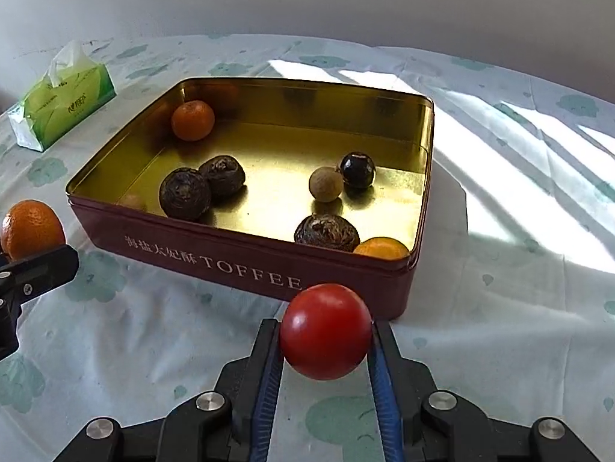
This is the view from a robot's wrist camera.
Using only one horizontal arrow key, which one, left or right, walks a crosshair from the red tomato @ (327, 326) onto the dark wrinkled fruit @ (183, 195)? Left.
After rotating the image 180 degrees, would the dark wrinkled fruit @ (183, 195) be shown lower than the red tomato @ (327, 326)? Yes.
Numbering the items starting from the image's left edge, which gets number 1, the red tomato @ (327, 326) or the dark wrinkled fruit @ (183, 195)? The dark wrinkled fruit.
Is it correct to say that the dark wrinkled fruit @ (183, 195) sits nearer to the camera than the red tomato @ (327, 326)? No.
